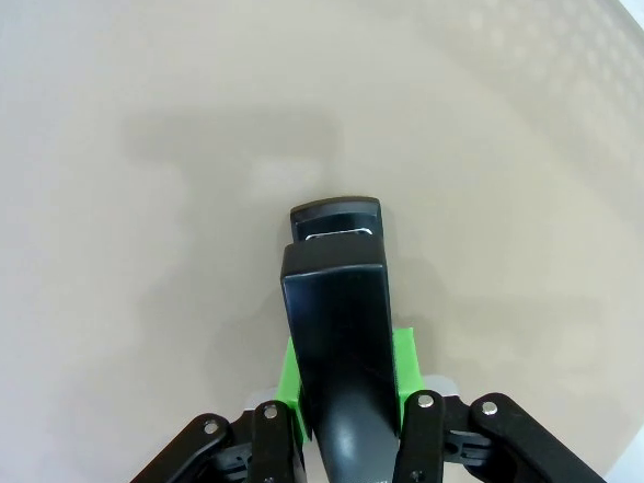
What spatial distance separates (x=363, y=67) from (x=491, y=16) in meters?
0.064

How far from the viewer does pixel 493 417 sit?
3.59 inches

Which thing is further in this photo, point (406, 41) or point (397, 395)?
point (406, 41)

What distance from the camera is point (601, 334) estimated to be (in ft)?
0.611

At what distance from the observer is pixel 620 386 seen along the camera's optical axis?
20.1 cm

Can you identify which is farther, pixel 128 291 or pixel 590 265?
pixel 590 265

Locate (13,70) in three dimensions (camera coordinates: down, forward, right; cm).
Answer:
(-7.1, 11.8, -12.7)

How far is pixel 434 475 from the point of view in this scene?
7.3cm

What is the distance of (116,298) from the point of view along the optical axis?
5.74 inches

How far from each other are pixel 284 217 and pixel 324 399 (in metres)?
0.068

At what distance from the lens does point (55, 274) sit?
140 millimetres

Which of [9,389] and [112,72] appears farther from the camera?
[9,389]

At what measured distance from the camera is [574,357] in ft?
0.611

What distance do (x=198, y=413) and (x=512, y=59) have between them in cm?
20.8

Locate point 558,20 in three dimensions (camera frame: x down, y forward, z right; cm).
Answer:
(-10.5, 14.3, 11.1)

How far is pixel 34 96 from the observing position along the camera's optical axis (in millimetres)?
122

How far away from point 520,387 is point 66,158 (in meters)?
0.239

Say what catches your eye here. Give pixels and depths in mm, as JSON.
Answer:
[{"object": "small black stapler", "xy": [337, 308], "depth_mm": 104}]
